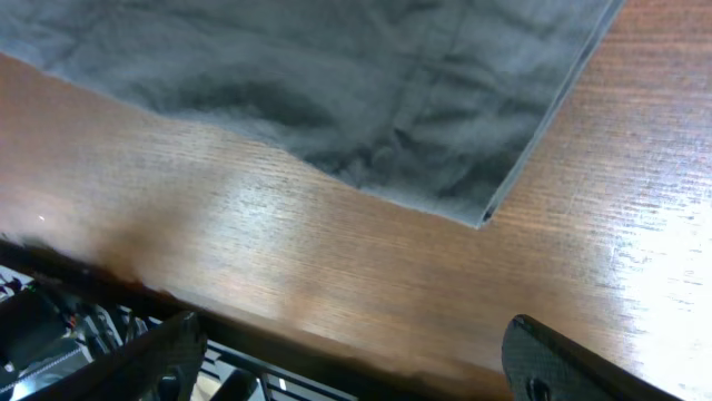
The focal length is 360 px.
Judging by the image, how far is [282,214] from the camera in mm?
225

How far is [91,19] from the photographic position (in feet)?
0.678

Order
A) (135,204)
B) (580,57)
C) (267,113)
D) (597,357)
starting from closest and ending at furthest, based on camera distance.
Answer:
(597,357)
(580,57)
(267,113)
(135,204)

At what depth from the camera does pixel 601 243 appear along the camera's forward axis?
0.506 ft

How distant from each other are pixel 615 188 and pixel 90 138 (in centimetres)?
33.3

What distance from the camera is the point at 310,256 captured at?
0.231 m

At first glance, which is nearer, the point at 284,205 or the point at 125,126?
the point at 284,205

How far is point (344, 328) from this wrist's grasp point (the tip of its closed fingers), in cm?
16.4

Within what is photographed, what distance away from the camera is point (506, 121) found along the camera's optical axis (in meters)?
0.147

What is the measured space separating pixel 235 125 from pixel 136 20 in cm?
7.6

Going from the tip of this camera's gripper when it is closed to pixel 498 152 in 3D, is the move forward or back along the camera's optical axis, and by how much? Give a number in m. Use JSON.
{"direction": "forward", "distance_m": 0.058}

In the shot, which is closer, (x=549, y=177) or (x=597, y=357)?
(x=597, y=357)

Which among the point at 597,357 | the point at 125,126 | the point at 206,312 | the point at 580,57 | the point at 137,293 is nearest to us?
the point at 597,357

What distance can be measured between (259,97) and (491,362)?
0.648 ft

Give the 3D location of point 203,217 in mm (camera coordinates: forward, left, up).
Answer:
(259, 108, -13)

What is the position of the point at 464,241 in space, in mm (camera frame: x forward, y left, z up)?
(181, -56, -21)

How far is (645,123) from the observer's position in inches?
5.10

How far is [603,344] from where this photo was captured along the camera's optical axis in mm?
175

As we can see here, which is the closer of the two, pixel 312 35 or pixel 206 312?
pixel 312 35

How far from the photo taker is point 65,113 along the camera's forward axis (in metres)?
0.271

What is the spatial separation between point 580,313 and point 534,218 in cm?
5.5

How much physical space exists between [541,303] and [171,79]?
0.232 metres

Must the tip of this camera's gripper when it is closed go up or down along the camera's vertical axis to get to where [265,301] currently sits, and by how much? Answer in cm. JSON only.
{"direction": "down", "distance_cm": 4.2}

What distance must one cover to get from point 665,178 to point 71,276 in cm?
49.6

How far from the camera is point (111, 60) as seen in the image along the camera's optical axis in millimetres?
212

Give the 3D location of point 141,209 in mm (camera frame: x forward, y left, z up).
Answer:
(287, 169, -8)

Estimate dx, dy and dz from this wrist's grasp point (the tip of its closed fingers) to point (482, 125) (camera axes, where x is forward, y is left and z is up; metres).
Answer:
(0.056, -0.055, 0.066)
